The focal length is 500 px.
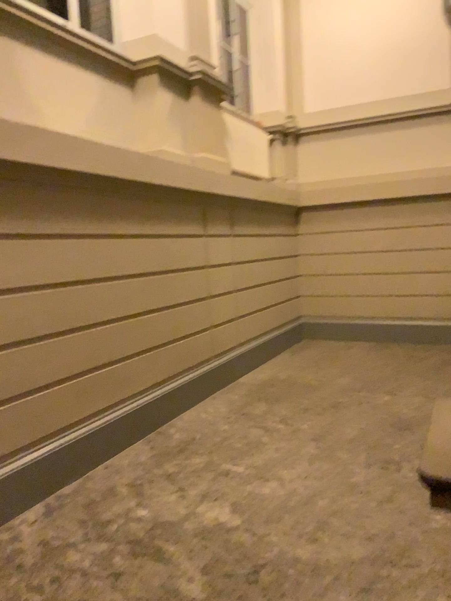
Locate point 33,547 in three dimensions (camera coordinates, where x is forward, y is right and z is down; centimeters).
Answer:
(245, -94, 124)

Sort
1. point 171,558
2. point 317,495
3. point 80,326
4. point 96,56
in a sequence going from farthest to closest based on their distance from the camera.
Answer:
point 96,56 → point 80,326 → point 317,495 → point 171,558

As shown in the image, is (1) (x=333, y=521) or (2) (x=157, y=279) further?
(2) (x=157, y=279)

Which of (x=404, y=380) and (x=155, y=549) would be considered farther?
(x=404, y=380)

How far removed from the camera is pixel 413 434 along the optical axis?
11.7 ft

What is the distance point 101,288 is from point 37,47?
175 cm

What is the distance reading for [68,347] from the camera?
3234 mm

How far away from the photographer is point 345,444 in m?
3.49

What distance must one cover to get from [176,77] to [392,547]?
162 inches

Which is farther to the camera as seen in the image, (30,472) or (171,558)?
(30,472)

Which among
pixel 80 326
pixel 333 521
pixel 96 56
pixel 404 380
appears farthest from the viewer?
pixel 404 380

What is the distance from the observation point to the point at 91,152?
3.34 m

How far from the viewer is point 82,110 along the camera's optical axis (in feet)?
12.9

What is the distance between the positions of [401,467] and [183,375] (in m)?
2.10

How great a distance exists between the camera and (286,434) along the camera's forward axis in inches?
147

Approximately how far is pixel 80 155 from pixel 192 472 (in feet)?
7.12

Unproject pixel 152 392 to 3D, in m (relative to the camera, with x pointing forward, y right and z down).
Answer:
(4.11, -0.59, 0.81)

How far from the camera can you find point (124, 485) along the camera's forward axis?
10.0 ft

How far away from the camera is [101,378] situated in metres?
3.54

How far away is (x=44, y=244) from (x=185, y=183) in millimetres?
1694

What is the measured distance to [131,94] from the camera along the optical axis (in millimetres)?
4375

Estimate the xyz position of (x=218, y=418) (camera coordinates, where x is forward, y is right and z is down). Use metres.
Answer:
(4.19, -0.05, 1.04)

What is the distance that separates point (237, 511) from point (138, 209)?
2357 mm
